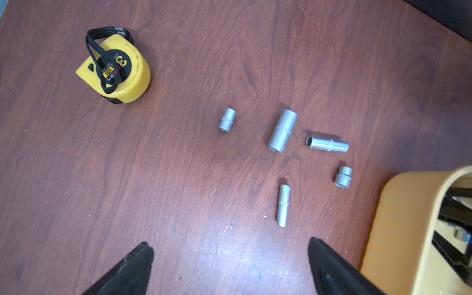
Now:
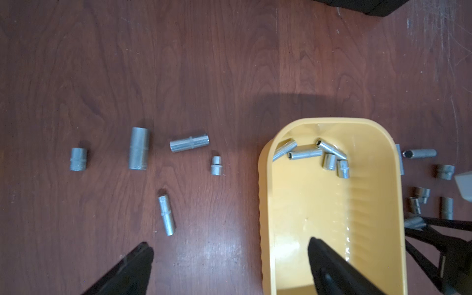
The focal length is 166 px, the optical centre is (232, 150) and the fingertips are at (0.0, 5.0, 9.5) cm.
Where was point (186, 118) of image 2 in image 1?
[326, 119]
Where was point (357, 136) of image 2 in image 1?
out of view
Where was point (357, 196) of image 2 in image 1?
out of view
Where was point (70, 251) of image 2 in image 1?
[188, 202]
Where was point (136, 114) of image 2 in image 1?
[284, 99]
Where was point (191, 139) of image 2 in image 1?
[332, 142]
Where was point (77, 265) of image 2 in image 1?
[190, 218]
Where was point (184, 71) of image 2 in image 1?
[338, 74]
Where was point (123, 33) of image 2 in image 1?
[297, 20]
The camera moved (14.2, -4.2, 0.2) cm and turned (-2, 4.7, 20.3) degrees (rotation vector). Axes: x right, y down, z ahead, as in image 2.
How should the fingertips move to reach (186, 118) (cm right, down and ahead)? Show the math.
Same point in image 1: (326, 119)
Lens distortion: small
Corrected for the turn = (326, 119) rotated by (2, -4.7, -20.3) degrees = (293, 87)
Parallax in x = 293 - 186 = 107 px
Pixels from centre = 293 - 232 = 61 px
Depth = (focal length · move right - pixels from centre · move ahead) / parallax = (166 · 14.2 - 61 · 0.2) / 107 = (2357.2 - 12.2) / 107 = 2345 / 107 = 21.9 cm
Right of the camera ≈ -6.2 cm
Down from the camera ≈ -4.0 cm
Offset = (right, down, depth) - fingertips = (-6.2, -4.0, 21.9) - (0.0, 5.0, 9.5) = (-6.2, -9.0, 12.4) cm
Between the fingers? no
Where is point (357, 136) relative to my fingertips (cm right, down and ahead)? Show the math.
Same point in image 1: out of view, so can't triangulate
Estimated depth ≈ 21.8 cm
Right of the camera = (x - centre x) · depth / focal length = (357 - 232) · 21.8 / 166 = 16.4 cm
Down from the camera = (y - centre y) · depth / focal length = (136 - 150) · 21.8 / 166 = -1.8 cm
Offset = (right, down, depth) - fingertips = (16.4, -1.8, 21.8) - (0.0, 5.0, 9.5) = (16.4, -6.8, 12.3) cm
Between the fingers? no
